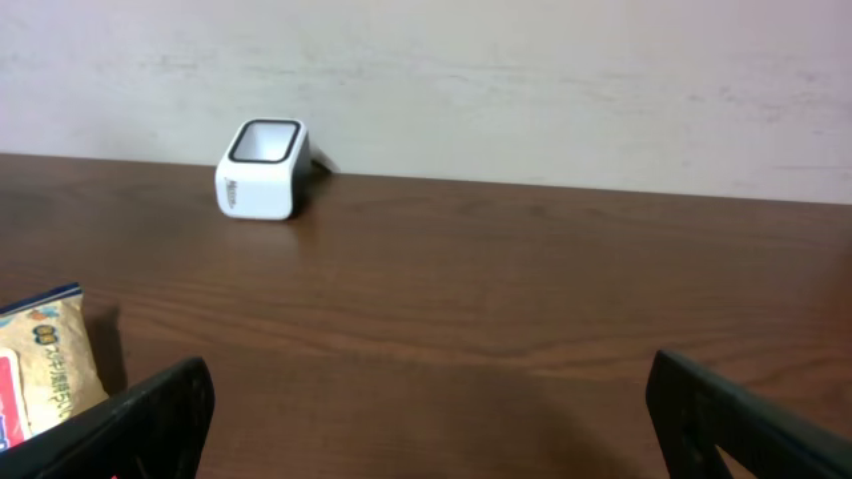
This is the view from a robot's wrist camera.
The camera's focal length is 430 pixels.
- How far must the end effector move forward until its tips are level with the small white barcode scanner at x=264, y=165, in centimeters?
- Approximately 39.3 cm
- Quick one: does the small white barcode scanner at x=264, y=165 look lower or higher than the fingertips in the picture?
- Higher
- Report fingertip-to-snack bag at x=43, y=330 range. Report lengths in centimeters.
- Approximately 31.9 cm
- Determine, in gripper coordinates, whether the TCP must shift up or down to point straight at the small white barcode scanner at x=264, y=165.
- Down
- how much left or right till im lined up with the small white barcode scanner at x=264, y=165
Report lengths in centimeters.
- Left by 17.7 cm
